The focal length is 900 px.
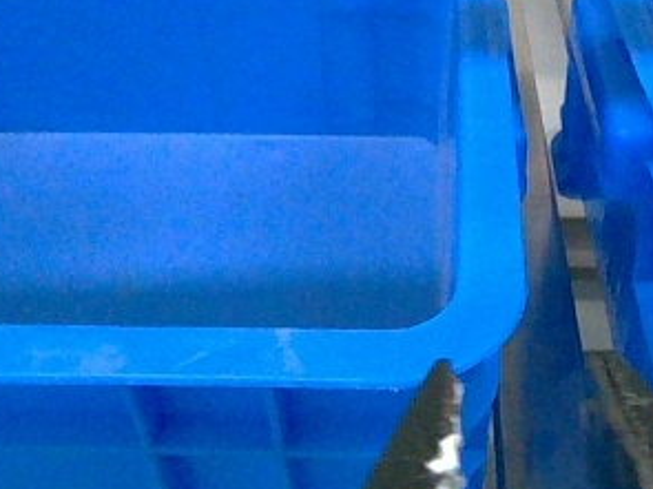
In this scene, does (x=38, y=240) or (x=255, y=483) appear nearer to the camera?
(x=255, y=483)

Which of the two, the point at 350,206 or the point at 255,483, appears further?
the point at 350,206

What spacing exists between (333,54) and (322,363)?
329 millimetres

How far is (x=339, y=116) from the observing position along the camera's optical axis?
1.674 feet

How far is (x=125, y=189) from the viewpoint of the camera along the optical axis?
1.653ft

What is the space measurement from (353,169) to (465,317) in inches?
12.50

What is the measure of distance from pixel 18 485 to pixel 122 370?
6.0cm

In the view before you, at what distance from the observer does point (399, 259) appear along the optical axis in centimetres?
44.6

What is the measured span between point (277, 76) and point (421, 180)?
0.321 ft

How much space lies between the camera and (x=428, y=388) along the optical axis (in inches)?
3.82

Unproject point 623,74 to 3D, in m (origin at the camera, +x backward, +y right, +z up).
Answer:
(-0.287, 0.099, 0.057)

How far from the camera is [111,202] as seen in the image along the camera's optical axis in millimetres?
498

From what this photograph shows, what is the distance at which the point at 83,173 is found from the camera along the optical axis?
51.6cm

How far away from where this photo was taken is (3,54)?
1.677 ft

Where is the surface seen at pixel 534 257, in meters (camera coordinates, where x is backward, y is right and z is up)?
(-0.414, 0.098, -0.006)

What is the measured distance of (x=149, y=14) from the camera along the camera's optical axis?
1.579ft

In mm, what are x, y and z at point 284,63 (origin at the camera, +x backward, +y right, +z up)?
(-490, -22, 99)

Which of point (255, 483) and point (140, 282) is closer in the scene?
point (255, 483)

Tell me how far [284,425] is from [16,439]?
0.192 ft

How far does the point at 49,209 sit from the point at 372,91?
184mm

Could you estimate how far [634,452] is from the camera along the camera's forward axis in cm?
8.1
